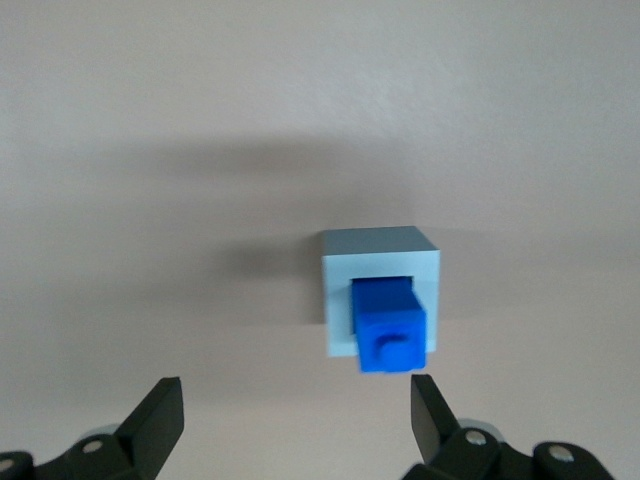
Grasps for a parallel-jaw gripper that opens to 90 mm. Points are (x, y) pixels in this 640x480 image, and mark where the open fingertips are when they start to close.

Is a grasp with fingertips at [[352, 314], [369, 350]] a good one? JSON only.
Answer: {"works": false, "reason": "too_narrow"}

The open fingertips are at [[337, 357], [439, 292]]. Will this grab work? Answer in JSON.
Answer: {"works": true}

